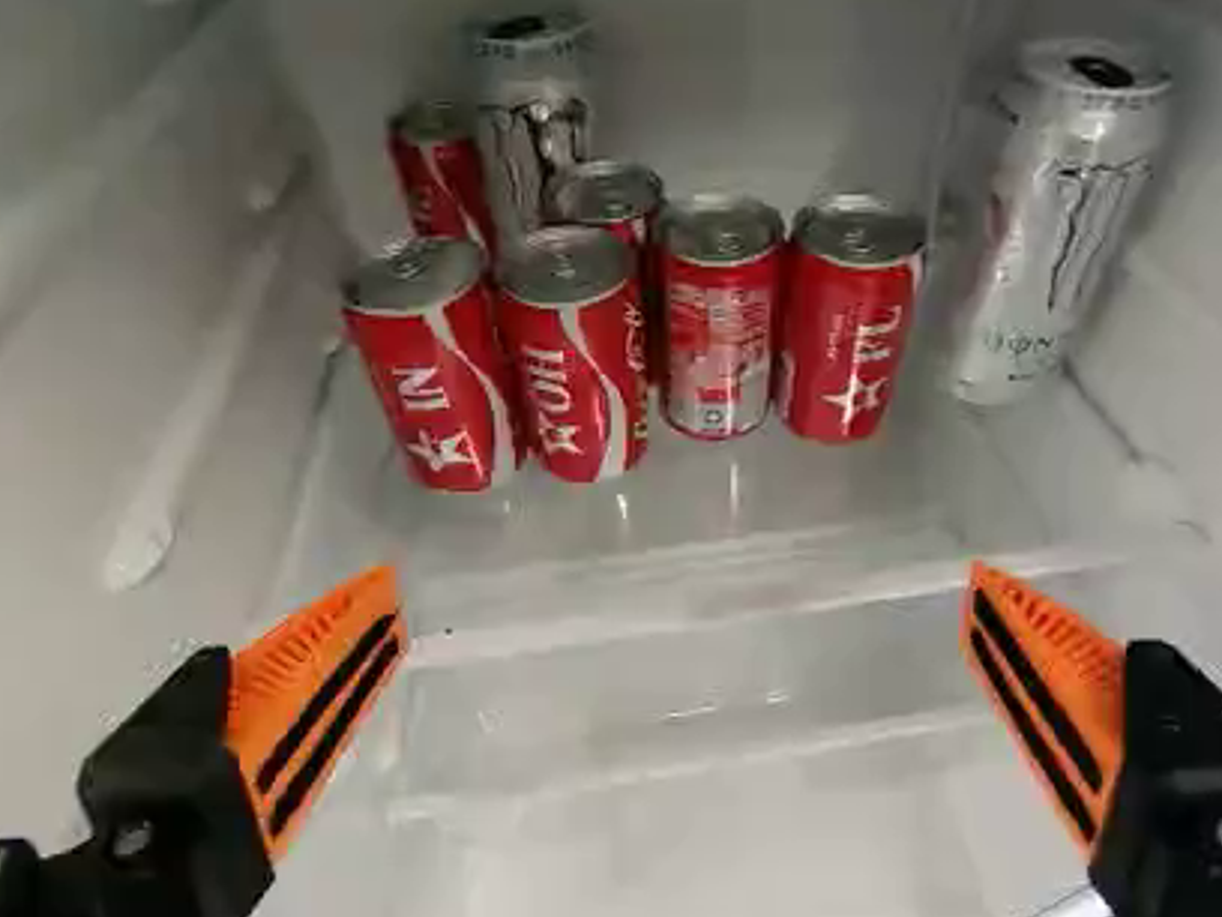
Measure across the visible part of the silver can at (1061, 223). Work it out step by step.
Physical span ~ 14.3 cm
Edges: (1033, 383), (1095, 41)
Apparent span = sqrt((1095 - 1033)**2 + (383 - 41)**2) = 348 px
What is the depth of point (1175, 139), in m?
0.286
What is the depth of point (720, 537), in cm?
51.5
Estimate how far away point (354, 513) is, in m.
0.384
